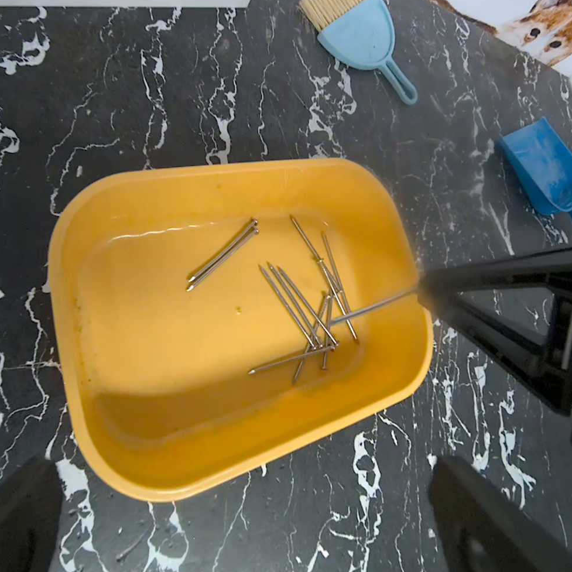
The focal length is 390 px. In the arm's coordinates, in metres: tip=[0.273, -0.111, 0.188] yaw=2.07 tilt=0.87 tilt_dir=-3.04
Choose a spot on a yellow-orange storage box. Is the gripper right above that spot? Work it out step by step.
Yellow-orange storage box: pixel (62, 278)
Where the gripper would land: (133, 424)
Gap right in the image ≈ -0.050 m
Gap up in the image ≈ 0.069 m
Image right, in the arm's axes = (cos(yaw), sin(yaw)) = (cos(2.07), sin(2.07)) = (-0.479, 0.878)
Image up, in the arm's axes = (-sin(yaw), cos(yaw)) = (-0.878, -0.479)
Move = gap right * image right + gap up * image up = -0.050 * (-0.479, 0.878) + 0.069 * (-0.878, -0.479) = (-0.037, -0.077) m
Target = tip + move = (0.273, -0.111) + (-0.037, -0.077) = (0.236, -0.188) m
Distance to move = sqrt((-0.037)^2 + (-0.077)^2) = 0.085 m
Lined up (within 0.02 m)? 0.085 >= 0.02, so no
